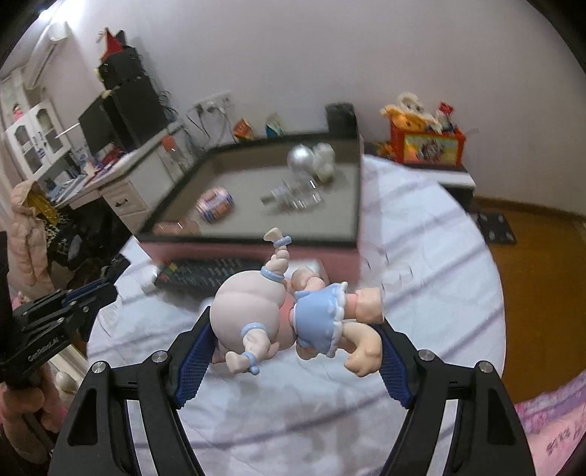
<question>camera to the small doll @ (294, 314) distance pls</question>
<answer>Looking through the camera, the small doll @ (294, 314) is about 92 millimeters away.</answer>
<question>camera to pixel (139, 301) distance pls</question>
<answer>Looking through the camera, pixel (139, 301) is about 247 millimeters away.</answer>
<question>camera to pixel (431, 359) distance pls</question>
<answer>Looking through the camera, pixel (431, 359) is about 64 millimeters away.</answer>
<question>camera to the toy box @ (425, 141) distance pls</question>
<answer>Looking through the camera, the toy box @ (425, 141) is about 772 millimeters away.</answer>
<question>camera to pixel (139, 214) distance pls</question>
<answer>Looking through the camera, pixel (139, 214) is about 989 millimeters away.</answer>
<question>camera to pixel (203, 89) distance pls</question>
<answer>Looking through the camera, pixel (203, 89) is about 988 millimeters away.</answer>
